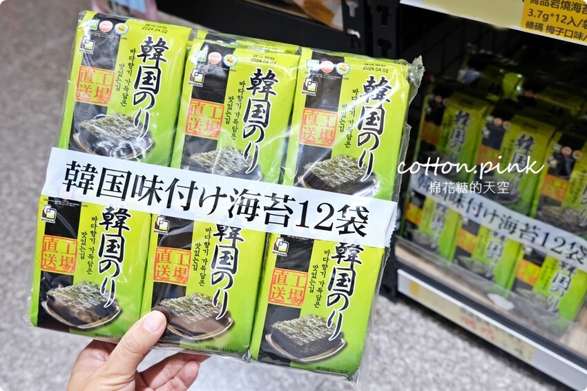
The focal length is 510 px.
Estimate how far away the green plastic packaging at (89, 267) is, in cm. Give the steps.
Opposite edges: (96, 204), (79, 335)
True size ≈ 9.9 cm
Apparent size = √((96 - 79)² + (335 - 204)²) = 132 px
Depth = focal length × true size / apparent size = 510 × 9.9 / 132 = 38.2 cm
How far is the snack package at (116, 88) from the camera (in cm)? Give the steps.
Opposite edges: (136, 19), (113, 158)
True size ≈ 10.5 cm
Apparent size = √((136 - 113)² + (158 - 19)²) = 141 px
Depth = focal length × true size / apparent size = 510 × 10.5 / 141 = 38.0 cm
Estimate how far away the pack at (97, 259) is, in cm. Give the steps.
Opposite edges: (95, 204), (80, 335)
True size ≈ 9.9 cm
Apparent size = √((95 - 80)² + (335 - 204)²) = 132 px
Depth = focal length × true size / apparent size = 510 × 9.9 / 132 = 38.2 cm
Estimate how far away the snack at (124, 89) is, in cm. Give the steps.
Opposite edges: (135, 19), (112, 157)
True size ≈ 10.5 cm
Apparent size = √((135 - 112)² + (157 - 19)²) = 140 px
Depth = focal length × true size / apparent size = 510 × 10.5 / 140 = 38.2 cm
